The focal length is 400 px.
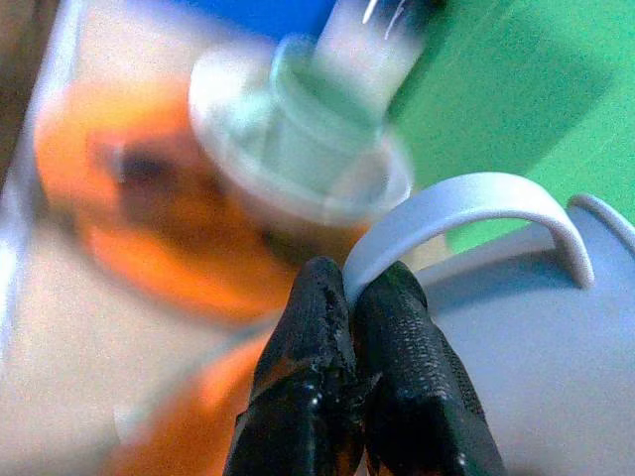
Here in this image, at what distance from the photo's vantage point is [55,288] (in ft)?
0.63

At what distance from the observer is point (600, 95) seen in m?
0.28

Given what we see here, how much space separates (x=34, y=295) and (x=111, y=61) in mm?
230

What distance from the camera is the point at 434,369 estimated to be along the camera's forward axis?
0.06m

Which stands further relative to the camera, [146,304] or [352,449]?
[146,304]

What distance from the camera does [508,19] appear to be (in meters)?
0.35

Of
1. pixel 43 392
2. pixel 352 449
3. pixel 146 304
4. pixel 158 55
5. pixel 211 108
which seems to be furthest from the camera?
pixel 158 55

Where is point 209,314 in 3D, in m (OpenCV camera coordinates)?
(-0.056, 0.042, 0.218)

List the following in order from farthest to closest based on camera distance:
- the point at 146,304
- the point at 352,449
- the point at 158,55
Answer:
the point at 158,55 → the point at 146,304 → the point at 352,449

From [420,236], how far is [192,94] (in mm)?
200

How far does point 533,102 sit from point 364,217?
201mm

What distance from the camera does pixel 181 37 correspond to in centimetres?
41.6

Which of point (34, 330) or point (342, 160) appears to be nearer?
point (34, 330)

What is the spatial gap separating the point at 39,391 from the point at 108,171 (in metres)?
0.13

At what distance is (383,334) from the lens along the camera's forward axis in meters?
0.07

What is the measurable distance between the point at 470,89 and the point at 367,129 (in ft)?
0.56

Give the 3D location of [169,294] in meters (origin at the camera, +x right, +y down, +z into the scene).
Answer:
(-0.073, 0.029, 0.202)

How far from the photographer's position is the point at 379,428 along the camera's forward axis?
60 millimetres

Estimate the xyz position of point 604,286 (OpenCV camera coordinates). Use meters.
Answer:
(0.060, 0.010, 0.083)

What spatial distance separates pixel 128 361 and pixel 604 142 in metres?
0.32

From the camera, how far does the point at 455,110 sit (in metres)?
0.39

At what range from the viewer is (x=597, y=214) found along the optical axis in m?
0.09

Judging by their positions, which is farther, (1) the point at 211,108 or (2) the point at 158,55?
(2) the point at 158,55
